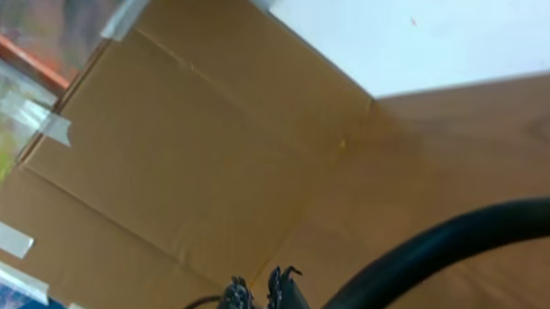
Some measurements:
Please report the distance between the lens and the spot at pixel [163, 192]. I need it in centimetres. 96.8 centimetres or so.
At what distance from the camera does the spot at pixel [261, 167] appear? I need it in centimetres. The spot at pixel [261, 167] sits about 103.5 centimetres away.
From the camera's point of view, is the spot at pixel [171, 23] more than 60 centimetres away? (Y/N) Y
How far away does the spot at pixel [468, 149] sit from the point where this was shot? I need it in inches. 27.4 inches or so.
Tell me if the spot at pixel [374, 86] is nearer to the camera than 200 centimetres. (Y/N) Y
